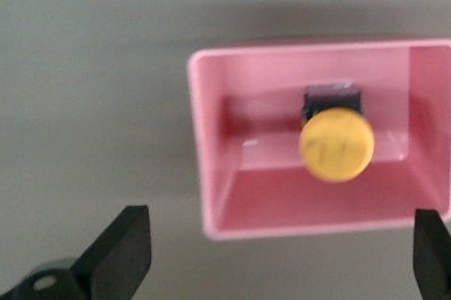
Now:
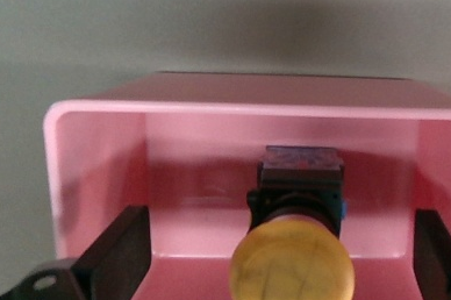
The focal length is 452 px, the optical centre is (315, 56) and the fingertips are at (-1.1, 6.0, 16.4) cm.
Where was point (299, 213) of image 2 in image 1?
[337, 110]
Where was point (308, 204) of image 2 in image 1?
[341, 105]
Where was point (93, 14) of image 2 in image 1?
[188, 6]
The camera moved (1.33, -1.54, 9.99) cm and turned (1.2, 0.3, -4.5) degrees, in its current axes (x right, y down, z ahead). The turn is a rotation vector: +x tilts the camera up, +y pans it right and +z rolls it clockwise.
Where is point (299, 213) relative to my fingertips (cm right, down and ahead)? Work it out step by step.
Match in image 1: (337, 110)
Lens distortion: small
With the camera's turn undone = (337, 110) rotated by (-1.2, -0.3, 4.5) degrees = (330, 121)
Parallax in y = 121 - 213 = -92 px
Pixels from centre = 121 - 56 = 65 px
Depth = (focal length · move down - pixels from centre · move ahead) / parallax = (452 · (-1.54) - 65 · 9.99) / (-92) = (-696.08 - 649.35) / (-92) = -1345.43 / (-92) = 14.6 cm
Right of the camera = (x - centre x) · depth / focal length = (299 - 315) · 14.6 / 452 = -0.5 cm
Down from the camera = (y - centre y) · depth / focal length = (213 - 56) · 14.6 / 452 = 5.1 cm
From the fingertips = (right, down, depth) - fingertips = (-0.5, 5.1, 14.6) - (-1.1, 6.0, 16.4) = (0.6, -0.9, -1.8) cm
Between the fingers? maybe
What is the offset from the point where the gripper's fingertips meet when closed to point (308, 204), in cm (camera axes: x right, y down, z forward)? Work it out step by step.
Match in image 1: (341, 105)
Lens distortion: small
With the camera's turn undone = (341, 105) rotated by (-1.2, -0.3, 4.5) degrees = (334, 116)
Parallax in y = 116 - 204 = -88 px
Pixels from centre = 116 - 56 = 60 px
Depth = (focal length · move down - pixels from centre · move ahead) / parallax = (452 · (-1.54) - 60 · 9.99) / (-88) = (-696.08 - 599.4) / (-88) = -1295.48 / (-88) = 14.7 cm
Right of the camera = (x - centre x) · depth / focal length = (308 - 315) · 14.7 / 452 = -0.2 cm
Down from the camera = (y - centre y) · depth / focal length = (204 - 56) · 14.7 / 452 = 4.8 cm
From the fingertips = (right, down, depth) - fingertips = (-0.2, 4.8, 14.7) - (-1.1, 6.0, 16.4) = (0.9, -1.2, -1.7) cm
Between the fingers? maybe
